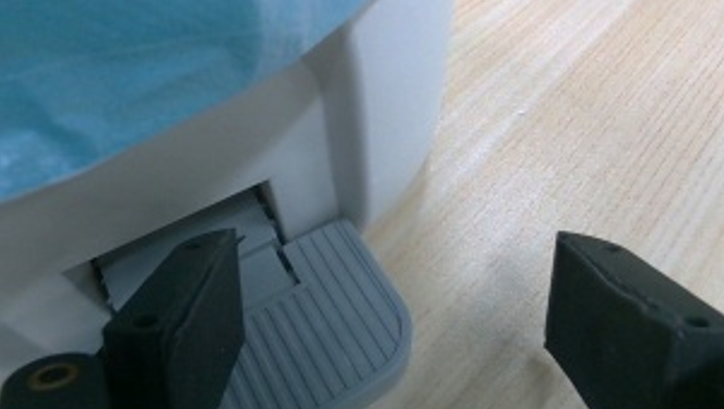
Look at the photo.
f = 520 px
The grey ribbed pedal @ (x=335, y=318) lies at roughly 4.4 inches from the camera.
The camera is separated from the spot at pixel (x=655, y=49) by 6.8 inches.
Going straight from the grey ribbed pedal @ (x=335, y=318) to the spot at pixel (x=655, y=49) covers 5.5 inches.
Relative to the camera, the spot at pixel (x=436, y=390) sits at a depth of 4.3 inches.
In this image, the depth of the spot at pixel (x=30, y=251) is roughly 3.4 inches.
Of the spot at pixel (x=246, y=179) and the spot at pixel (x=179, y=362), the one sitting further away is the spot at pixel (x=246, y=179).
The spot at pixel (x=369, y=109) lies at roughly 3.9 inches from the camera.
